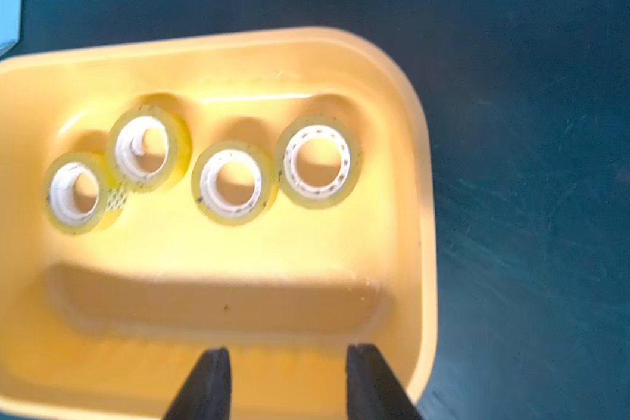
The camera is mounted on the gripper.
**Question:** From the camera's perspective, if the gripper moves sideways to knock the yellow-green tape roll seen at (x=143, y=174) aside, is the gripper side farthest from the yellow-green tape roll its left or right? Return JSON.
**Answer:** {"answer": "right"}

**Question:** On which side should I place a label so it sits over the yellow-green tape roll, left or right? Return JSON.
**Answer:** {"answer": "left"}

